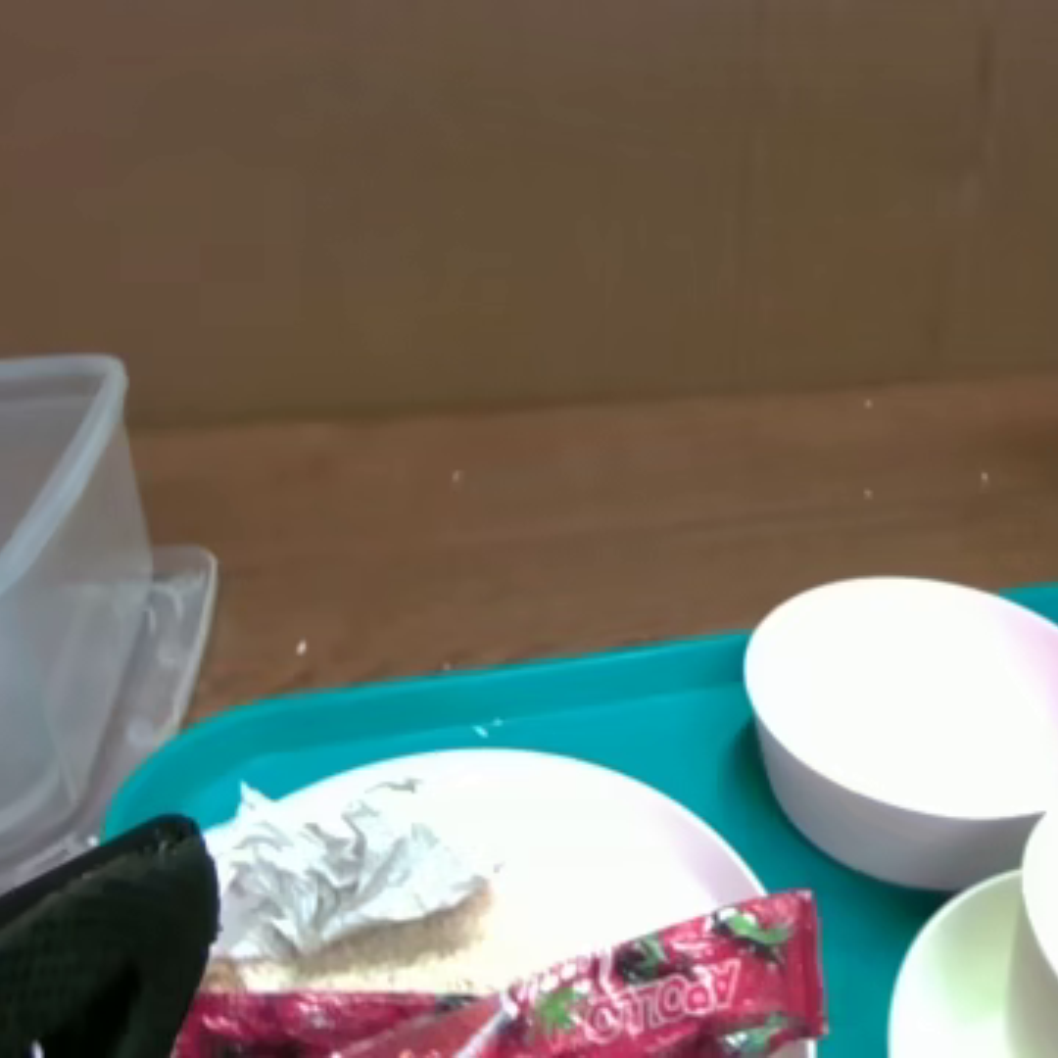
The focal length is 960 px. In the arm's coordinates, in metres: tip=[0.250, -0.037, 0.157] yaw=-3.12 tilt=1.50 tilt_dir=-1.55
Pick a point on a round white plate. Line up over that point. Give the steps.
Round white plate: at (953, 974)
Going straight down, the gripper lands: below the picture
Error right in the picture: about 0.073 m
Error up in the picture: about 0.080 m
Picture right, in the arm's axes = (cos(yaw), sin(yaw)) = (cos(-3.12), sin(-3.12)) = (-1.000, -0.022)
Picture up, in the arm's axes = (-sin(yaw), cos(yaw)) = (0.022, -1.000)
Move = error right * picture right + error up * picture up = 0.073 * (-1.000, -0.022) + 0.080 * (0.022, -1.000) = (-0.071, -0.082) m
Goal = tip + move = (0.250, -0.037) + (-0.071, -0.082) = (0.179, -0.119) m
Length of the move = sqrt((-0.071)^2 + (-0.082)^2) = 0.108 m
Lined up already (within 0.02 m)? 0.108 >= 0.02, so no
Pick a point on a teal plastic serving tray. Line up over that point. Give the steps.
Teal plastic serving tray: at (642, 709)
Going straight down, the gripper lands: below the picture
Error right in the picture: about -0.006 m
Error up in the picture: about 0.216 m
Picture right, in the arm's axes = (cos(yaw), sin(yaw)) = (cos(-3.12), sin(-3.12)) = (-1.000, -0.022)
Picture up, in the arm's axes = (-sin(yaw), cos(yaw)) = (0.022, -1.000)
Move = error right * picture right + error up * picture up = -0.006 * (-1.000, -0.022) + 0.216 * (0.022, -1.000) = (0.011, -0.216) m
Goal = tip + move = (0.250, -0.037) + (0.011, -0.216) = (0.261, -0.253) m
Length of the move = sqrt(0.011^2 + (-0.216)^2) = 0.216 m
Lined up already (within 0.02 m)? 0.216 >= 0.02, so no
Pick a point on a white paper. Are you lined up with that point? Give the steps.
White paper: at (333, 868)
Going straight down, the gripper lands: below the picture
Error right in the picture: about -0.084 m
Error up in the picture: about 0.104 m
Picture right, in the arm's axes = (cos(yaw), sin(yaw)) = (cos(-3.12), sin(-3.12)) = (-1.000, -0.022)
Picture up, in the arm's axes = (-sin(yaw), cos(yaw)) = (0.022, -1.000)
Move = error right * picture right + error up * picture up = -0.084 * (-1.000, -0.022) + 0.104 * (0.022, -1.000) = (0.086, -0.102) m
Goal = tip + move = (0.250, -0.037) + (0.086, -0.102) = (0.336, -0.139) m
Length of the move = sqrt(0.086^2 + (-0.102)^2) = 0.133 m
Lined up (within 0.02 m)? 0.133 >= 0.02, so no
